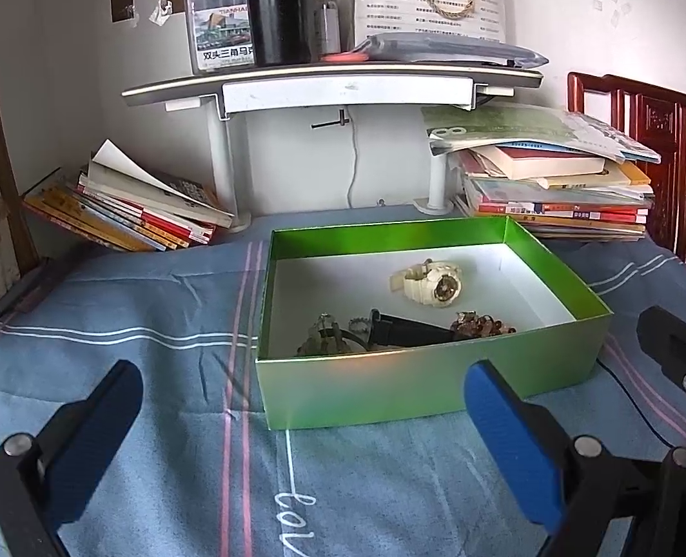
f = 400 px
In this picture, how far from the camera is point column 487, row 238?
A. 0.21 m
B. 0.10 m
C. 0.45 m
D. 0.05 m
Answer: C
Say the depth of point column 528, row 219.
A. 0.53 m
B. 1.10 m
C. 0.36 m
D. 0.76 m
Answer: A
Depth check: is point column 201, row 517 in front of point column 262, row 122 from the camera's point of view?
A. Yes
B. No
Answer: A
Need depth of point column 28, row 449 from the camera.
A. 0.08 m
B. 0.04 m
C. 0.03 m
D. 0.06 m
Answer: D
